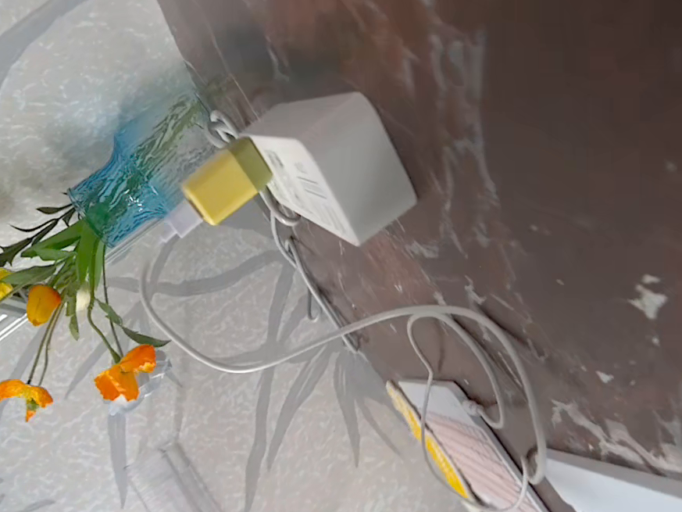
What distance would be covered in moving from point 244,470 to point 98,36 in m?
0.60

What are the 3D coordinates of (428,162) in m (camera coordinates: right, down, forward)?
(0.031, -0.030, 0.194)

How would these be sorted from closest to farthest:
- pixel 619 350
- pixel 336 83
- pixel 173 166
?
pixel 619 350
pixel 336 83
pixel 173 166

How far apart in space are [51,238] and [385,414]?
0.54 metres

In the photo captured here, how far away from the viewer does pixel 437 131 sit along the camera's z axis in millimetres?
175

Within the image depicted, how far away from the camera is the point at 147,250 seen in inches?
35.00

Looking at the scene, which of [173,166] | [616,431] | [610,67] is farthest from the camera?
[173,166]

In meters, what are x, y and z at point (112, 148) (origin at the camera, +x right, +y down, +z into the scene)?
(-0.300, -0.128, 0.718)

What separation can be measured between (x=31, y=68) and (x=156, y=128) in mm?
139

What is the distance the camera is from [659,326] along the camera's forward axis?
12.9 centimetres

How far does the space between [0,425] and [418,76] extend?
3.018ft

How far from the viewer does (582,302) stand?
15.5 centimetres

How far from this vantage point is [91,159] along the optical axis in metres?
0.71

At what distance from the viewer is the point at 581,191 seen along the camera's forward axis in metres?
0.13

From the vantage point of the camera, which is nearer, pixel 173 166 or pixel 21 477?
pixel 173 166

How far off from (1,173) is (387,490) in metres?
0.67

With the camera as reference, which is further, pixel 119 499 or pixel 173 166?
pixel 119 499

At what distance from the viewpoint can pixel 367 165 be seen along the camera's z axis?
0.698 feet

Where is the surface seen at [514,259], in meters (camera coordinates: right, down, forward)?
(0.059, 0.002, 0.179)

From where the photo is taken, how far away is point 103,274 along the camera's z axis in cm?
64.9

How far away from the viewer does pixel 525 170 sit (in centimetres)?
14.4

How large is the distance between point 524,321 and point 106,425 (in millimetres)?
807

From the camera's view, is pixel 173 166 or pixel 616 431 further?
pixel 173 166
